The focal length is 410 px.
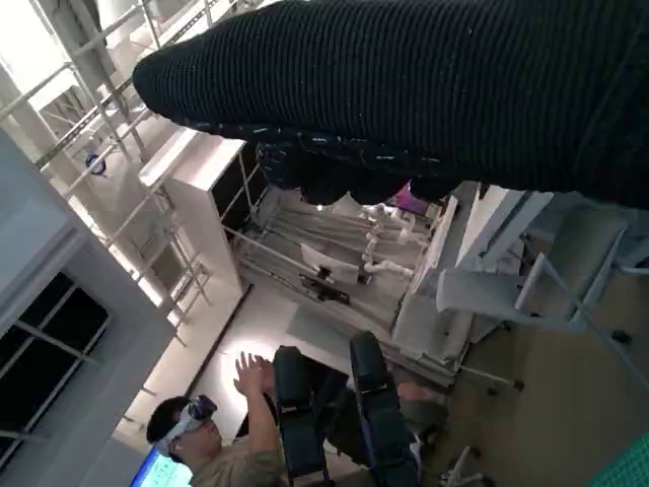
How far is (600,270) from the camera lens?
1254mm

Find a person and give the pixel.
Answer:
(218, 446)
